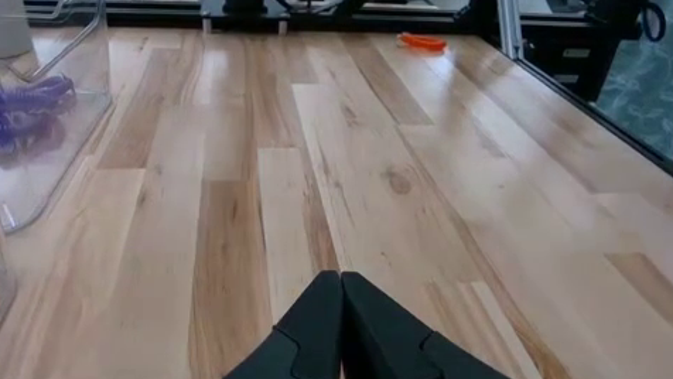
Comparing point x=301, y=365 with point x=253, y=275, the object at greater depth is point x=253, y=275.
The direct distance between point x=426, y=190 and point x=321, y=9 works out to 44 cm.
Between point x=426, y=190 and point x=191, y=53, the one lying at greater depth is point x=191, y=53.
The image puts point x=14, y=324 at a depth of 22 cm.
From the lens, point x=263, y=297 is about 25 cm away.
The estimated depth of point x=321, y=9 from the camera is 70 cm.
